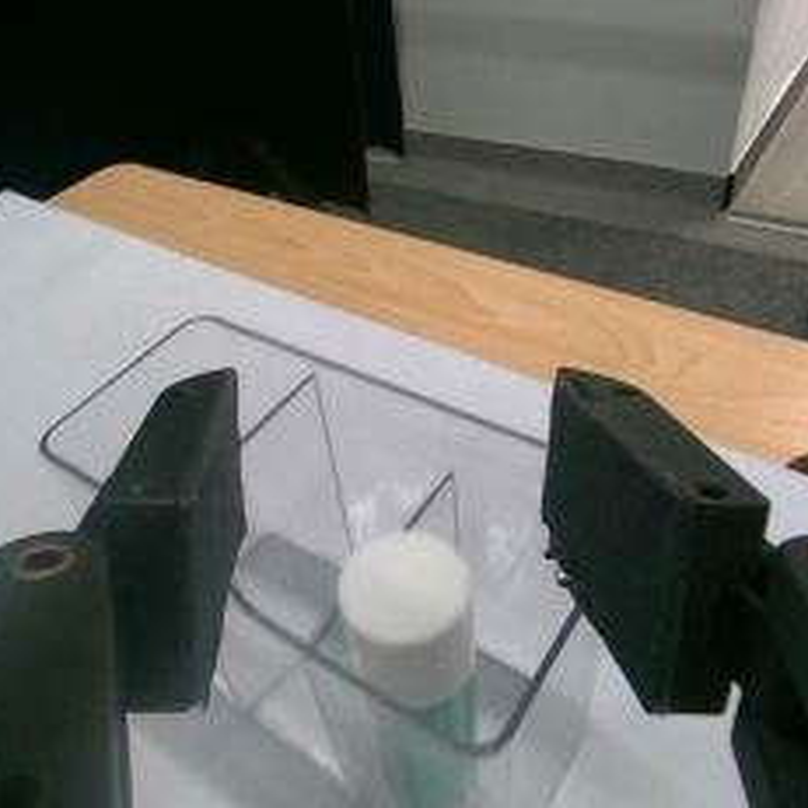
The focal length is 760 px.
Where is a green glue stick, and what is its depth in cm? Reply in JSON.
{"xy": [404, 578], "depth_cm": 14.6}
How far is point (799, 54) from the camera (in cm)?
175.7
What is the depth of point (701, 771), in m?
0.204
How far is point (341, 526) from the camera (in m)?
0.237
